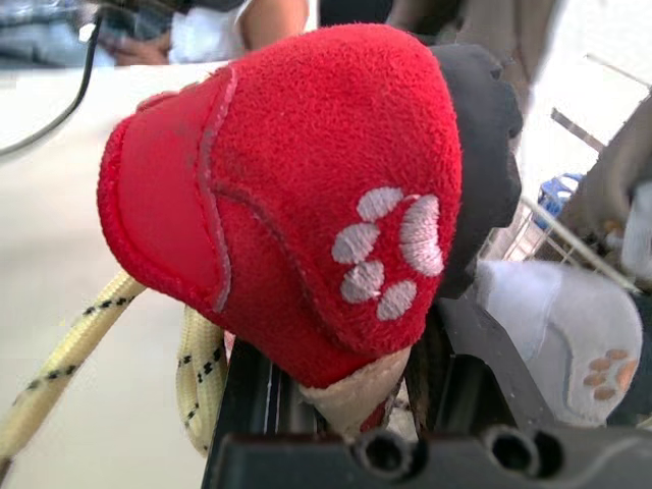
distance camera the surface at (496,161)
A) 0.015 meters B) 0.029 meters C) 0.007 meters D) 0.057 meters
D) 0.057 meters
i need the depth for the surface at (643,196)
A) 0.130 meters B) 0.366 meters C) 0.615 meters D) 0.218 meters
A) 0.130 meters
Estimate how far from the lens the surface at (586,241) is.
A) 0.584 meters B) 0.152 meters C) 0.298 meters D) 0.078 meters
B) 0.152 meters
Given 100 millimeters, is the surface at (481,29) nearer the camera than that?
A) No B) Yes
A) No
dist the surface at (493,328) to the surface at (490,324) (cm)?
0.1 centimeters
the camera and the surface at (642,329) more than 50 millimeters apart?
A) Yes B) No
A) Yes
